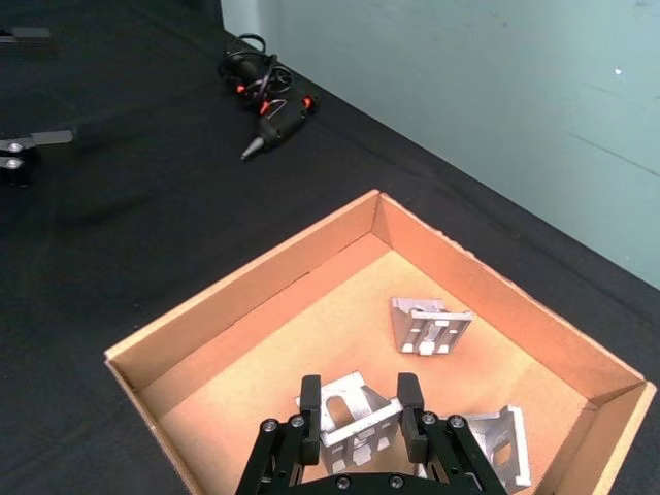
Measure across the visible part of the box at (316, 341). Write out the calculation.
Physical span ≈ 25.4 cm
Edges: (121, 341), (595, 343)
Span in pixels = √((595 - 121)² + (343 - 341)²) = 474 px
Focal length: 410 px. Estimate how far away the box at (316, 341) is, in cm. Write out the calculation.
Distance from the camera = focal length · physical span / span in pixels = 410 · 25.4 / 474 = 22.0 cm
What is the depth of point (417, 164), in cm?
38.6
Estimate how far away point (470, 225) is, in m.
0.338
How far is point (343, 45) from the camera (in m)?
0.783
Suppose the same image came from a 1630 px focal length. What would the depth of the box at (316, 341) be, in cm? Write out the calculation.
Distance from the camera = focal length · physical span / span in pixels = 1630 · 25.4 / 474 = 87.3 cm
